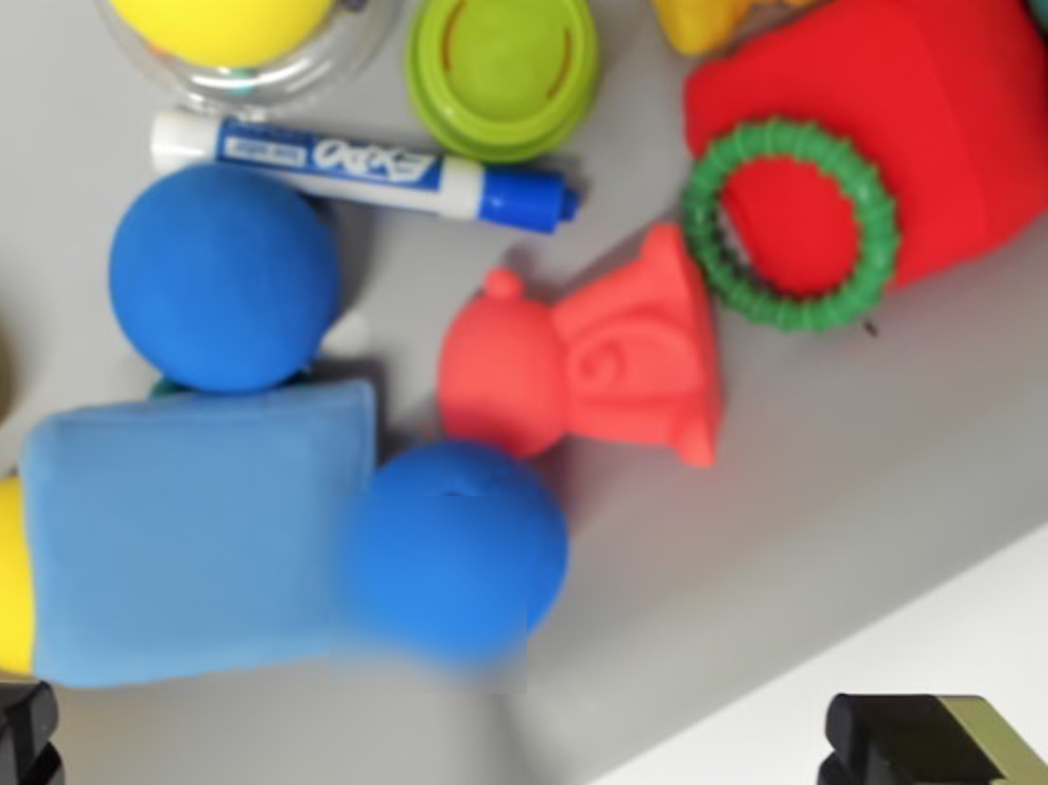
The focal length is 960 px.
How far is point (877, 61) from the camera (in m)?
0.236
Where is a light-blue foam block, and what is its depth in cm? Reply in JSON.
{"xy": [183, 514], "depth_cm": 25.9}
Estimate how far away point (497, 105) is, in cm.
25.0
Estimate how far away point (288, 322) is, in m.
0.255
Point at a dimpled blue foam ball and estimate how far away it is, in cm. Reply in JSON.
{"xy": [221, 257], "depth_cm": 24.3}
